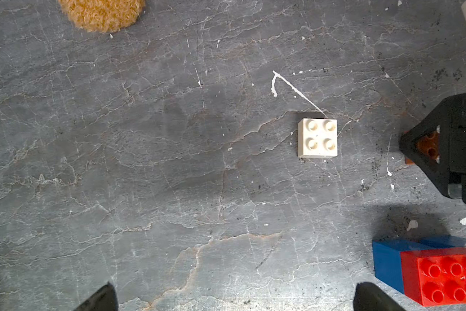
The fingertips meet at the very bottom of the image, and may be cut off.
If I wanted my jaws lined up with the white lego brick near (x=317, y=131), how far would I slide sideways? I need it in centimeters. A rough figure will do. right by 7 cm
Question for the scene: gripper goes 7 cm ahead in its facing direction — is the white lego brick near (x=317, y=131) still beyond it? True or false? true
